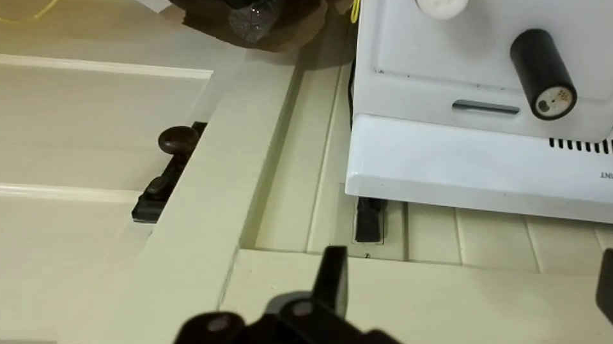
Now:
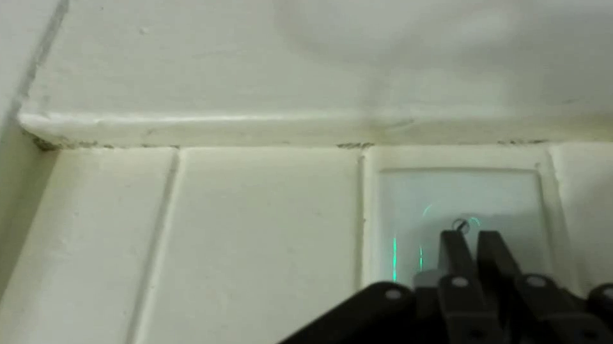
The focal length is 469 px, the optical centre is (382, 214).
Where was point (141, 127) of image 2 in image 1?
hidden
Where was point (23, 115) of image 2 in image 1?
hidden
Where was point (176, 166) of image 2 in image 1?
out of view
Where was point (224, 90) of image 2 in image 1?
hidden
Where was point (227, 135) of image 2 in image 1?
out of view
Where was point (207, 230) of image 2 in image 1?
out of view
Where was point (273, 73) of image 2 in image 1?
hidden
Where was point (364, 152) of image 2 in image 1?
out of view
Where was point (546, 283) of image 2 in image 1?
on the gripper
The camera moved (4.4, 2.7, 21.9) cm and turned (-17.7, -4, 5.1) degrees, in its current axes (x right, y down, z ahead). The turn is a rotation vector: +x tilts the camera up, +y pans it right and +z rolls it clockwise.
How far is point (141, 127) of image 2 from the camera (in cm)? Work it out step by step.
Match in image 1: hidden, so can't triangulate
Estimated depth ≈ 20.2 cm
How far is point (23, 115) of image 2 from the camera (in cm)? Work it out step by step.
Match in image 1: hidden, so can't triangulate
Estimated depth ≈ 20.0 cm
